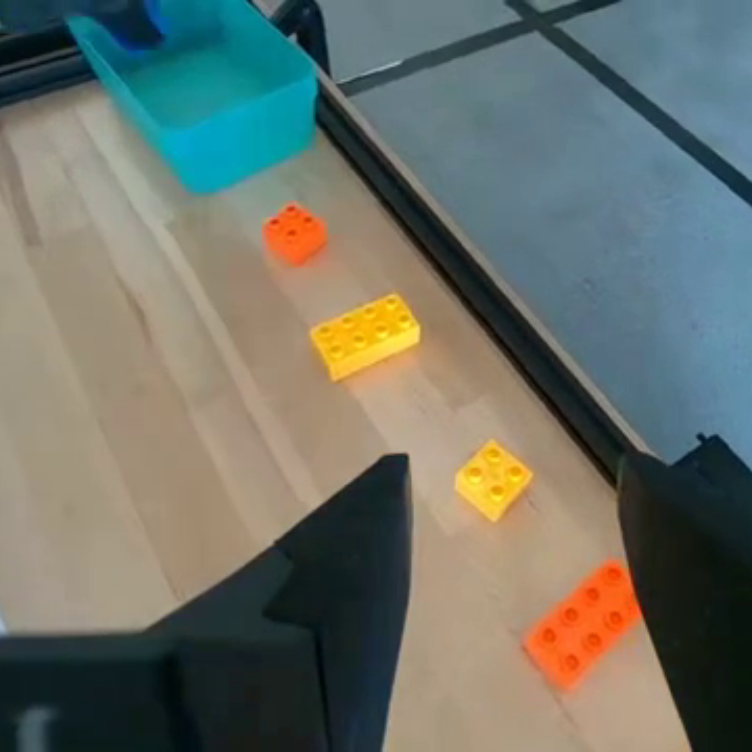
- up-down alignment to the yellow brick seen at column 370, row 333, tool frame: down: 0.07 meters
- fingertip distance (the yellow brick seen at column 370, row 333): 0.34 meters
